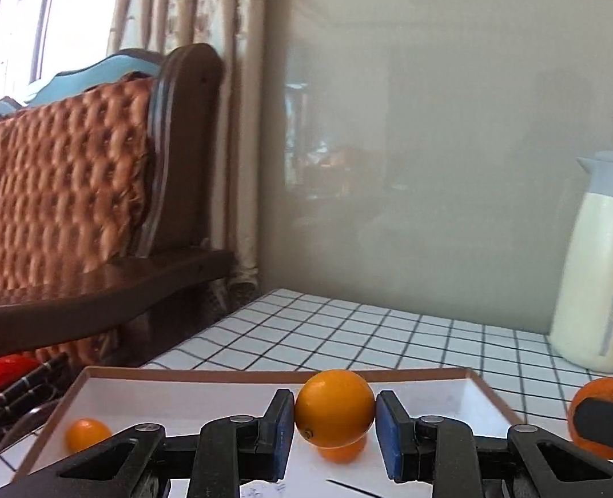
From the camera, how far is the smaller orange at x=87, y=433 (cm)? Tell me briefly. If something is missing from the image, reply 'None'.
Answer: About 25.1 centimeters.
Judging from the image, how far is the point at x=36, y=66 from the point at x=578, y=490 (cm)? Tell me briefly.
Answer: Approximately 158.8 centimeters.
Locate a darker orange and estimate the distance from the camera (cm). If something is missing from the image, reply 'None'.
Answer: x=608, y=389, 15.5 centimeters
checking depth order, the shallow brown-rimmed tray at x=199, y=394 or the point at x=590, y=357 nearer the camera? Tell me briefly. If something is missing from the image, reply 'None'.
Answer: The shallow brown-rimmed tray at x=199, y=394 is closest.
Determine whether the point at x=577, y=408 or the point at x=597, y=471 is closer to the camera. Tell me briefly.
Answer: The point at x=597, y=471 is closer to the camera.
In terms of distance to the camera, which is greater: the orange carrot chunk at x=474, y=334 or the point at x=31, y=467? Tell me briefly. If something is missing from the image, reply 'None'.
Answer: None
